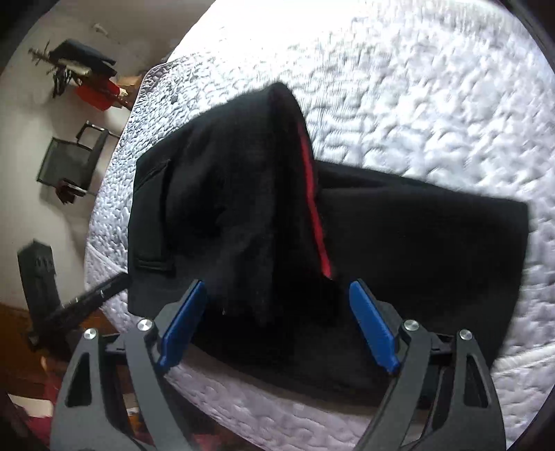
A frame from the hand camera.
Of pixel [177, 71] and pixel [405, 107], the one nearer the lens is pixel [405, 107].
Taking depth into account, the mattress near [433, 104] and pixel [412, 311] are 0.173 m apart.
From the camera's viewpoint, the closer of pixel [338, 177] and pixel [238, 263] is pixel [238, 263].
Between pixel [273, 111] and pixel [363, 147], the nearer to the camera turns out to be pixel [273, 111].
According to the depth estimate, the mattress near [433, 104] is 0.129 m from the camera.
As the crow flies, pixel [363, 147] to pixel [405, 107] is 0.061 m.
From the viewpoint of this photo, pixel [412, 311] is 0.112 m away.
